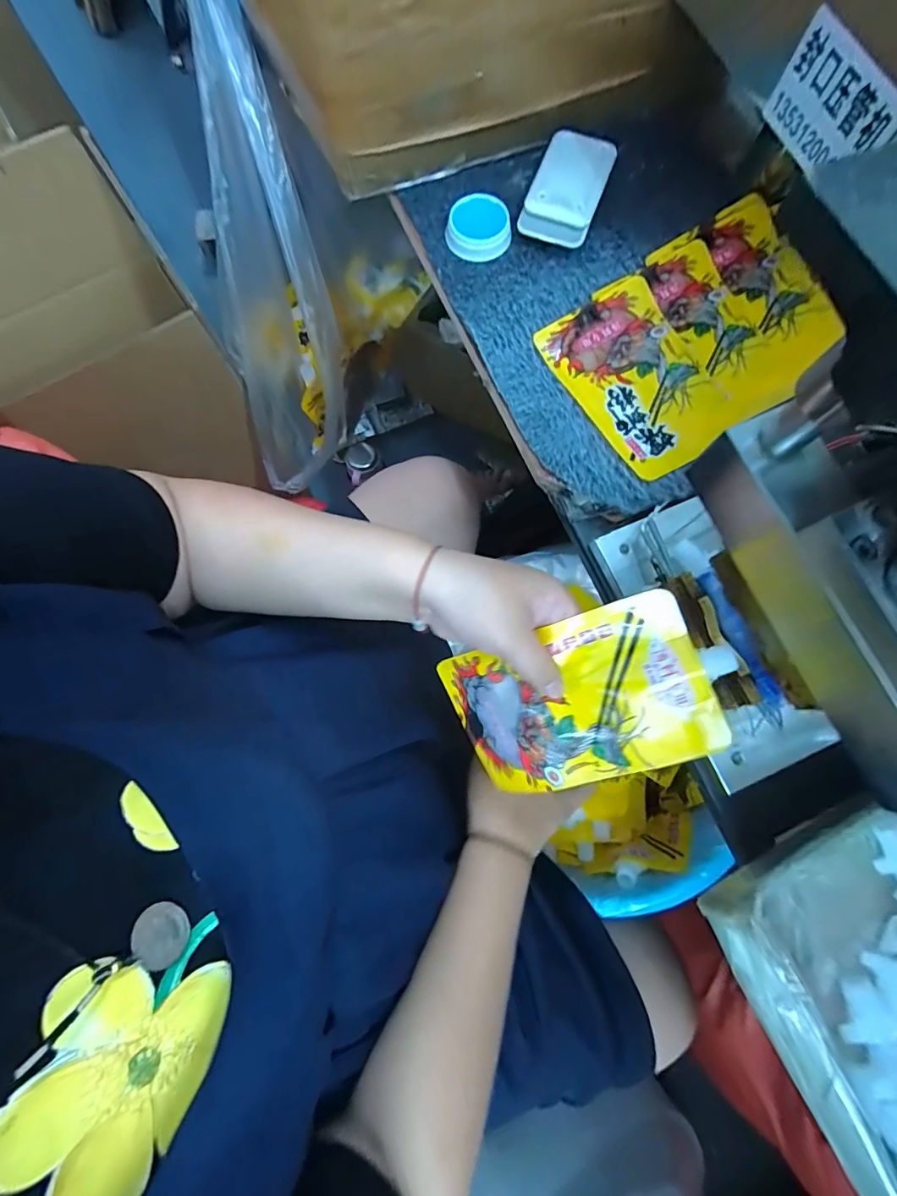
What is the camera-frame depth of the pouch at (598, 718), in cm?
33.3
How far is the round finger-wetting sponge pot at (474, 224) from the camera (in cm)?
45.8
